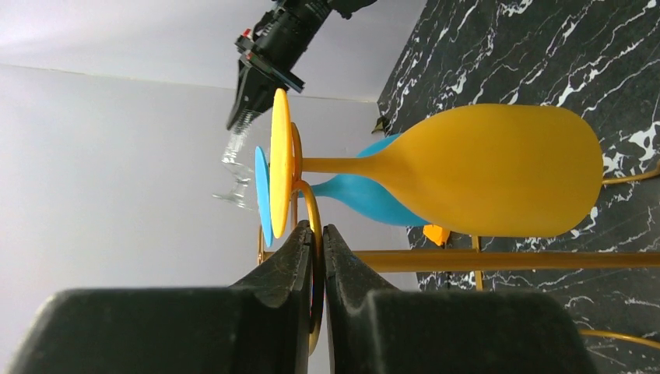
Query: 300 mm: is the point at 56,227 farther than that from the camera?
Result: Yes.
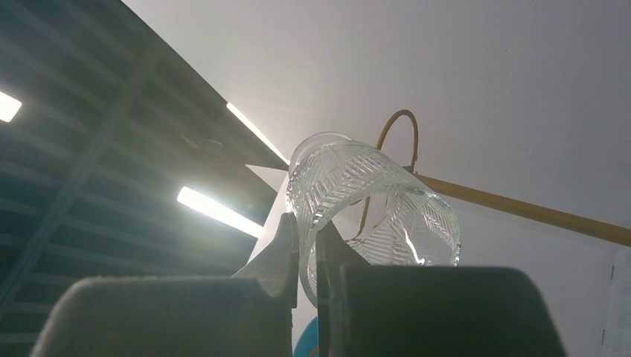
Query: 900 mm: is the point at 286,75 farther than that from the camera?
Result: No.
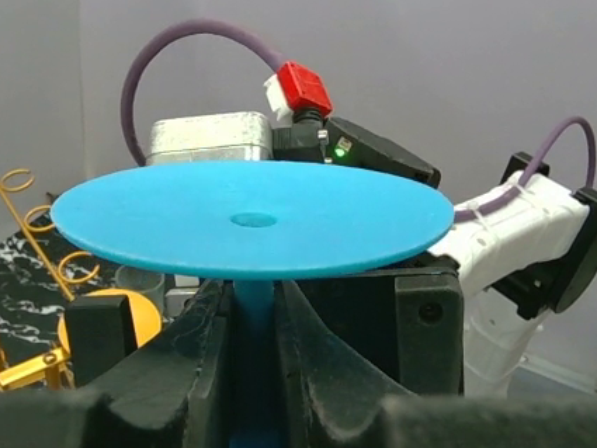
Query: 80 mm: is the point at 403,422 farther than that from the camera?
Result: No.
